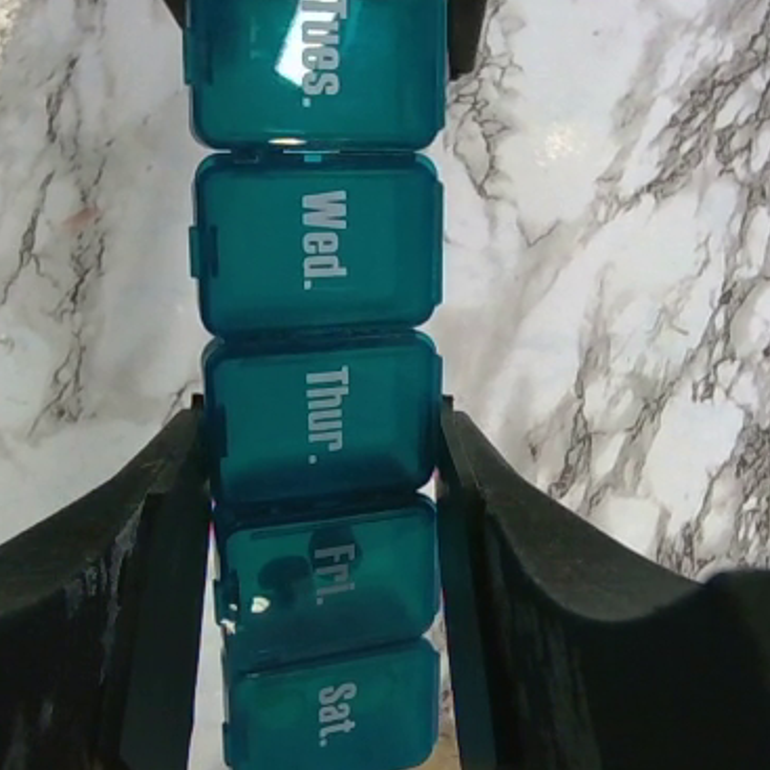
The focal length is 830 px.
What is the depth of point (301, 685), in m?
0.14
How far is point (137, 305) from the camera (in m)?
0.29
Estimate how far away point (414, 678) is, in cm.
15.1
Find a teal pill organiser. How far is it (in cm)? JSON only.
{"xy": [315, 53], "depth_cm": 12.3}
